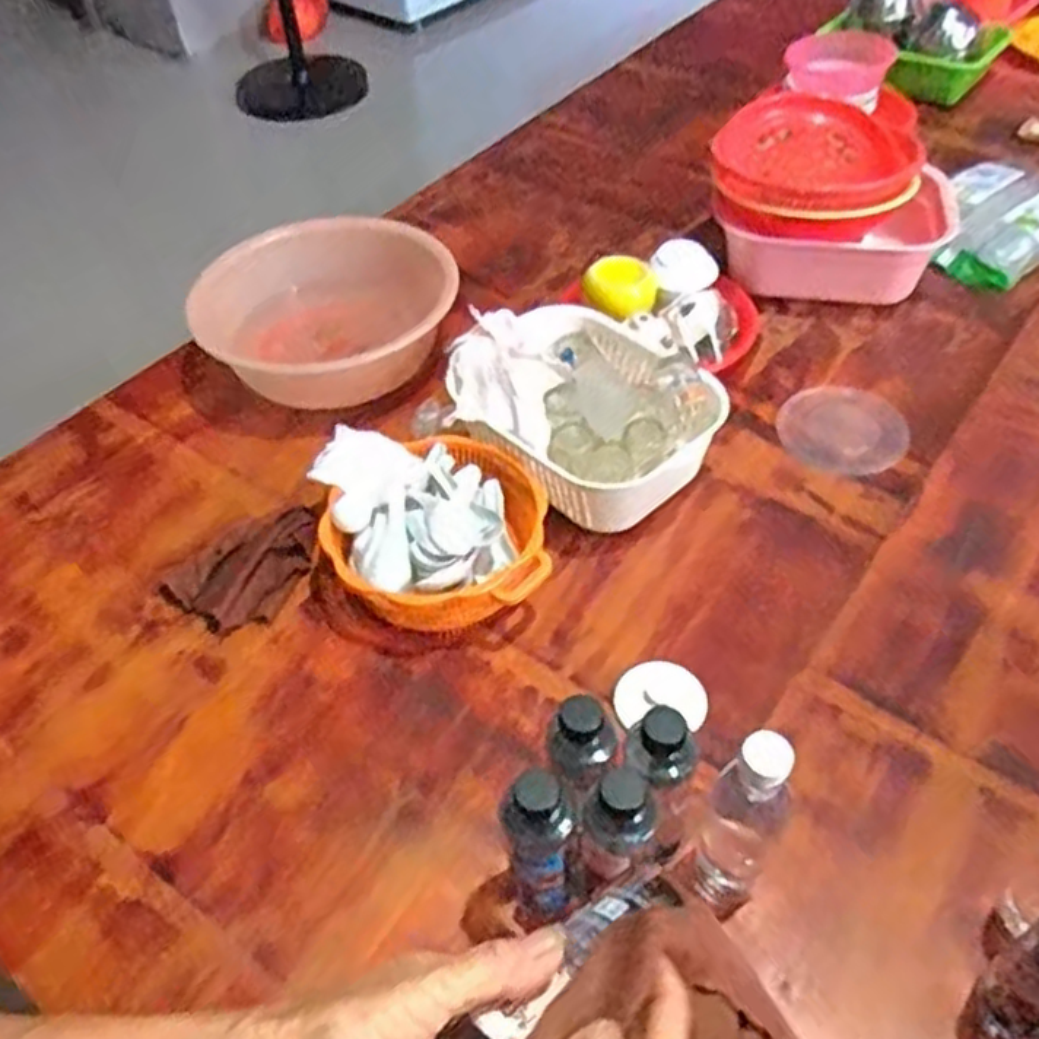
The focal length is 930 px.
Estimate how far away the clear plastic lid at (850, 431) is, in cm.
109.6
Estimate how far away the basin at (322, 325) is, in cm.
120.8
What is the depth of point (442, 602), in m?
0.902
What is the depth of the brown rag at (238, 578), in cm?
95.6
